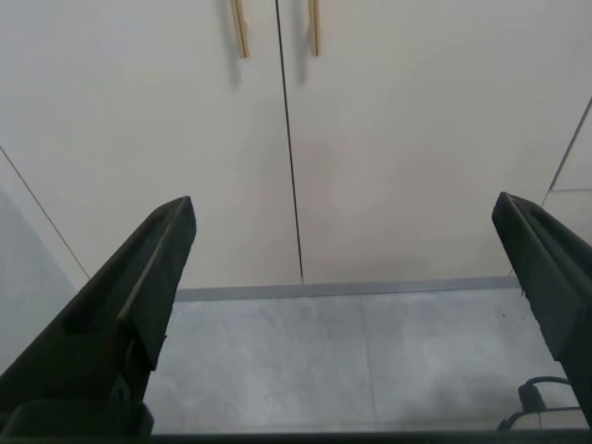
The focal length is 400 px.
Is the cupboard doors seen at (417, 123) further away from the camera than the floor seen at (329, 352)? Return a boolean. -> False
Depth-wise, point (386, 188) or point (558, 384): which comes first? -> Point (386, 188).
closest to cam between point (379, 299) and point (429, 416)? -> Point (429, 416).
